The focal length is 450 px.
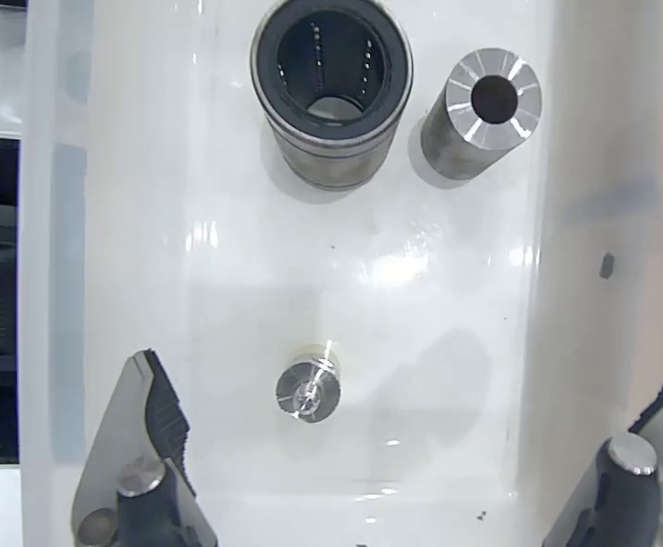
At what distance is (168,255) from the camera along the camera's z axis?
0.726 feet

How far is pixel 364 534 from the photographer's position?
8.57 inches

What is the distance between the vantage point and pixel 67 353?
0.430 ft

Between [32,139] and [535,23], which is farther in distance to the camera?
[535,23]

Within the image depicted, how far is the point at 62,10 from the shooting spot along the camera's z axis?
0.126m

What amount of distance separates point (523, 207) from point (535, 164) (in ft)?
0.075

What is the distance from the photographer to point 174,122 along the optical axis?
0.221m

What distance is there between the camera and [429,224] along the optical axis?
219mm

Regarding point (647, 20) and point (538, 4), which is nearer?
point (647, 20)

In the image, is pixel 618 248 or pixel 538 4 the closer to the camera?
pixel 618 248

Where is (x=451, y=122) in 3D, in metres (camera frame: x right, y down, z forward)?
(0.044, -0.057, 0.169)

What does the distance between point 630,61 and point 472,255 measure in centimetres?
10.4

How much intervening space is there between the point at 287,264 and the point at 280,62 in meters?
0.092

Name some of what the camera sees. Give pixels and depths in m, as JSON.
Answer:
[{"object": "silver cylinder", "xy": [479, 113], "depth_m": 0.175}, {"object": "black sleeve", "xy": [329, 101], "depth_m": 0.208}]

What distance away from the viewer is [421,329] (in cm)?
21.9

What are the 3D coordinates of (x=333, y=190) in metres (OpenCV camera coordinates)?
(0.000, -0.039, 0.217)

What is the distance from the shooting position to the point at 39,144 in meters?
0.124

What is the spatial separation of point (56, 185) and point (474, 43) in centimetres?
19.0
